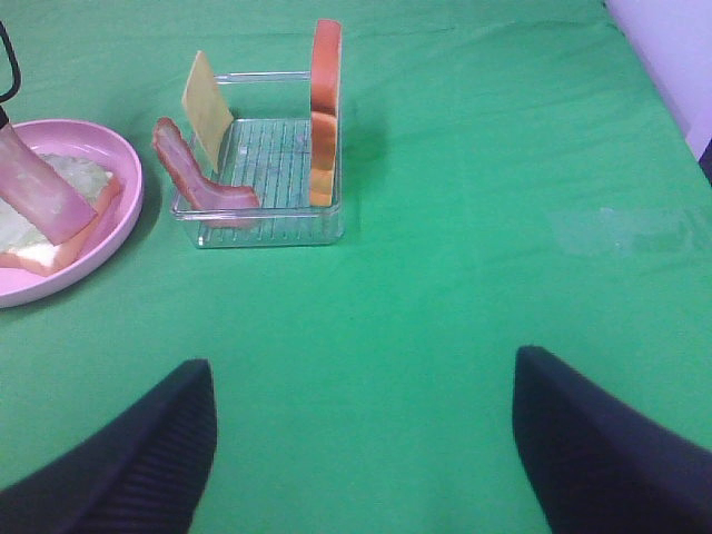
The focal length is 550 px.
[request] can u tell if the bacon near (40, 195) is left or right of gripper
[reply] left
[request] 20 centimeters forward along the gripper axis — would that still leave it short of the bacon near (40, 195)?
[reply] yes
